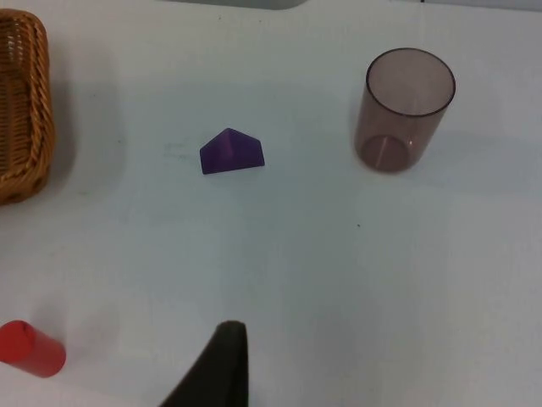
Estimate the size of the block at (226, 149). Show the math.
Real span ≈ 5.9 cm
Endpoints: (200, 154), (261, 144)
Apparent span = sqrt((261 - 200)^2 + (154 - 144)^2) = 62 px
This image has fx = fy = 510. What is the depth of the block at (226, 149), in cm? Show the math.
Distance = focal length * real span / apparent span = 510 * 5.9 / 62 = 48.5 cm
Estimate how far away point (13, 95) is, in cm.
51.9
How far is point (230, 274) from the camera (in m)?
0.44
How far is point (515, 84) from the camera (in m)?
0.53
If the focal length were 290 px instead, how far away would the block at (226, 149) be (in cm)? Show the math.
Distance = focal length * real span / apparent span = 290 * 5.9 / 62 = 27.6 cm
